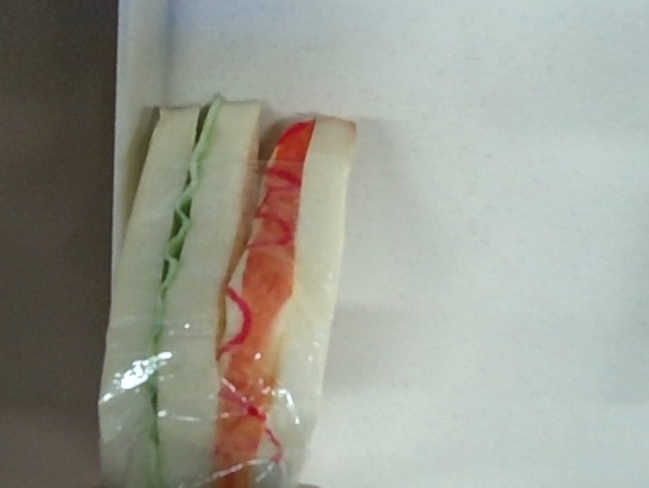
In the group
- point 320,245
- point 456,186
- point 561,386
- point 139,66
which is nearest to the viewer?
point 320,245

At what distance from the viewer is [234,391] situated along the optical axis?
4.59 inches

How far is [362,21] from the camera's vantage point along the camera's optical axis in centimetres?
16.6

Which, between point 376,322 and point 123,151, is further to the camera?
point 376,322

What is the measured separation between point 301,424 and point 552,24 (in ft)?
0.410

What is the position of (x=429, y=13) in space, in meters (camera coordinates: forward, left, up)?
(0.167, -0.028, 0.061)

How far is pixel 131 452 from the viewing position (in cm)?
11.2

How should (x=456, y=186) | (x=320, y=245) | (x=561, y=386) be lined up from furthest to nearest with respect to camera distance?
1. (x=561, y=386)
2. (x=456, y=186)
3. (x=320, y=245)

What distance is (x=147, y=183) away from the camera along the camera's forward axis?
0.484 feet

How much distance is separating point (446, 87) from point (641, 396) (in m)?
0.130

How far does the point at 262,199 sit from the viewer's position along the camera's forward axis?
0.473ft

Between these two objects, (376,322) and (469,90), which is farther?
(376,322)

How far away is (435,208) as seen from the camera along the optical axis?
0.624ft

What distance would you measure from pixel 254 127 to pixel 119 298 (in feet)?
0.193

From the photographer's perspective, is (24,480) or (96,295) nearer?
(96,295)

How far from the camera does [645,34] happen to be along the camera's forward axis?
17.3cm

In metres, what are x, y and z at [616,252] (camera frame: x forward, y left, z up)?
(0.199, -0.091, -0.003)

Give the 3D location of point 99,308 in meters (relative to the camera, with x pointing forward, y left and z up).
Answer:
(0.197, 0.073, -0.021)

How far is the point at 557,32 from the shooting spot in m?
0.172

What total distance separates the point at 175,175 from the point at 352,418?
111 millimetres

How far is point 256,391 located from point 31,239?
10.8 cm

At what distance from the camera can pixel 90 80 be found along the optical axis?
0.169 m
